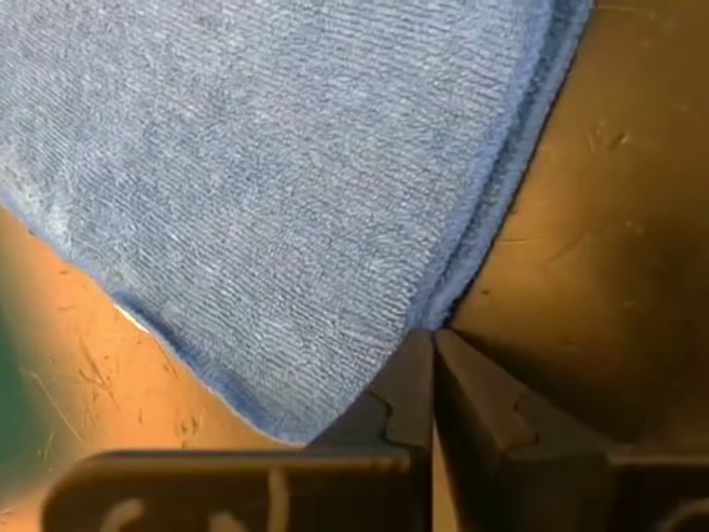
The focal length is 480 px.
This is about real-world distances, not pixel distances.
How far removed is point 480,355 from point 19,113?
0.183 m

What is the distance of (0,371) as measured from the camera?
0.631 ft

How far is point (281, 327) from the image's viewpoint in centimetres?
12.1

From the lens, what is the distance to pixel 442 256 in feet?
0.327

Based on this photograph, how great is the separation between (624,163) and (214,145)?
100 millimetres

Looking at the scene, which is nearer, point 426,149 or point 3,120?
point 426,149

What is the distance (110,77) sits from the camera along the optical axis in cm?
15.4

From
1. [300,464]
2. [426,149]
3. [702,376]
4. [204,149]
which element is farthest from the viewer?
[204,149]

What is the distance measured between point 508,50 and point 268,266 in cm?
7.4

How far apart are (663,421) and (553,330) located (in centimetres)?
2.4

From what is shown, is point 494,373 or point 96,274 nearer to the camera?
point 494,373

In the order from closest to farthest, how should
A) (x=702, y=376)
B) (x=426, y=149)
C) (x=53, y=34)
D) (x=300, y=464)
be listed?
(x=300, y=464) < (x=702, y=376) < (x=426, y=149) < (x=53, y=34)

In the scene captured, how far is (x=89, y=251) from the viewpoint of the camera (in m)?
0.158

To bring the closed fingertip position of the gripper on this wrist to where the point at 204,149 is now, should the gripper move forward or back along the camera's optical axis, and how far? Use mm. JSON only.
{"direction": "forward", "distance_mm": 25}

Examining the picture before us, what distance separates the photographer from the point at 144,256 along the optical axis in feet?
0.478

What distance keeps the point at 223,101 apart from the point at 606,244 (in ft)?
0.330

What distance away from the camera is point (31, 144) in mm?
174

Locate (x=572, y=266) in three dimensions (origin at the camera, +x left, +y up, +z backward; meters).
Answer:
(-0.041, 0.000, -0.088)

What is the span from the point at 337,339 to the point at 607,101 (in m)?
0.075

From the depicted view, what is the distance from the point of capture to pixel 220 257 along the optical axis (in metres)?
0.131

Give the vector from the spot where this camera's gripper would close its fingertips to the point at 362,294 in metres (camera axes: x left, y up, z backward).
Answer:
(0.016, 0.014, -0.001)

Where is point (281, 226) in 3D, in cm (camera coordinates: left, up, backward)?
(1.8, 1.0, -12.0)

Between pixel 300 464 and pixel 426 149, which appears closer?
pixel 300 464

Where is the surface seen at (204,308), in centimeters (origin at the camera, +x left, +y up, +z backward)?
(4.1, -1.2, -13.4)

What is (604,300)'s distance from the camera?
85 mm

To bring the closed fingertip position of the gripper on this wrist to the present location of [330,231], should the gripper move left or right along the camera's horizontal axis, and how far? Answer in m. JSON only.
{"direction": "left", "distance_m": 0.024}

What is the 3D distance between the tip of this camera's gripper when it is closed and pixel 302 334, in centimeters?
3.2
